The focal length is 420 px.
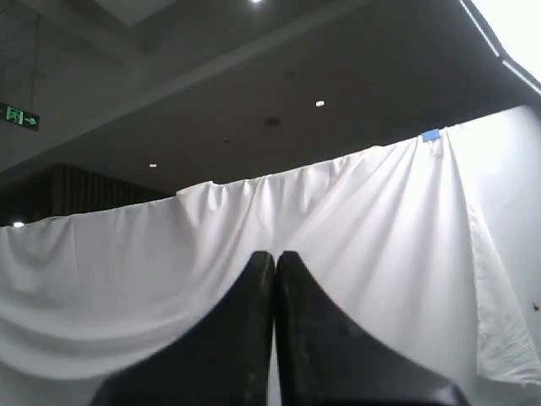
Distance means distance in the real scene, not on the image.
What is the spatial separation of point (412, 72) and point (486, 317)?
2791 mm

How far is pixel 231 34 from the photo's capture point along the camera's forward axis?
120.03 inches

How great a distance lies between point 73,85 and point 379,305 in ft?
10.544

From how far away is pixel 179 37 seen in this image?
10.166 feet

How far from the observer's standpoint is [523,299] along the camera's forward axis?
1100 mm

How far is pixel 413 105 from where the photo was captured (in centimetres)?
399.7

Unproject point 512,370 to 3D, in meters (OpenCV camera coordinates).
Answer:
(0.603, 0.459, 1.043)

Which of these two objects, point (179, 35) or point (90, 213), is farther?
point (179, 35)

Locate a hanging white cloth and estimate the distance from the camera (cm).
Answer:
(363, 238), 128.9 cm

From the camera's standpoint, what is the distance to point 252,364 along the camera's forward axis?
0.198ft

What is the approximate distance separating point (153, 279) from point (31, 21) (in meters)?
2.431

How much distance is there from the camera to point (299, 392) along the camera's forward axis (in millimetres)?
52

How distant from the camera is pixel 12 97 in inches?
142.22

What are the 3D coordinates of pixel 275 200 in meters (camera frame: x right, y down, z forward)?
(0.021, 0.049, 1.457)

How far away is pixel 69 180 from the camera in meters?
4.280

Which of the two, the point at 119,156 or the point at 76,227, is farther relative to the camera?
the point at 119,156

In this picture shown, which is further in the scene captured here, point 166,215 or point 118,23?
point 118,23

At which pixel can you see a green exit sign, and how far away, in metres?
[19, 115], 3.176 metres

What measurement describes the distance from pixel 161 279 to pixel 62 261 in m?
0.503
